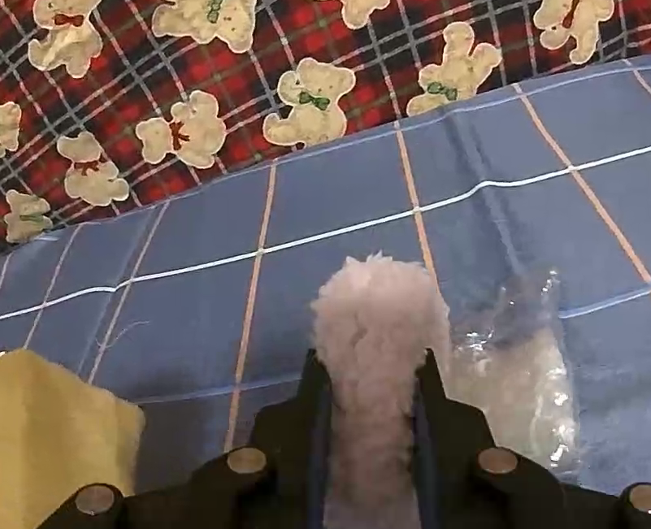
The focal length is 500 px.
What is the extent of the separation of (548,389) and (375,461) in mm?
75

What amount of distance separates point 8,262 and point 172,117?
21.4 cm

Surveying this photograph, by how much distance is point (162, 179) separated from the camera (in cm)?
37.6

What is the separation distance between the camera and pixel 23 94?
0.306m

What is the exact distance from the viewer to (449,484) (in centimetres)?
7.6

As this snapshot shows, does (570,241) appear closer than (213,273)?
Yes

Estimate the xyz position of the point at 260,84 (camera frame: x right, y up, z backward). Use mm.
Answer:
(-46, 123, -328)

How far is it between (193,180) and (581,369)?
0.312m

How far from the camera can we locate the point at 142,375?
0.230 meters

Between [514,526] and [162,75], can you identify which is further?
[162,75]

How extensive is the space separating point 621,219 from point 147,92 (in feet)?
1.008

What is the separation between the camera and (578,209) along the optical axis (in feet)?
0.701

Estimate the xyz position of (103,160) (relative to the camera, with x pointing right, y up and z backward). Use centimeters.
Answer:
(-17.4, 7.8, -35.7)

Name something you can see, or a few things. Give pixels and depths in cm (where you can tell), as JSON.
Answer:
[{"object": "fluffy pale pink puff", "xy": [372, 383], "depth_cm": 10.4}, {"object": "crumpled clear plastic bag", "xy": [522, 375]}]

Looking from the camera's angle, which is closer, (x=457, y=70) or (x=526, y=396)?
(x=526, y=396)

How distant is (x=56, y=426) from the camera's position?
102 mm

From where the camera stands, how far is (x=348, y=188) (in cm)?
29.2

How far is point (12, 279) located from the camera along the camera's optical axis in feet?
1.198
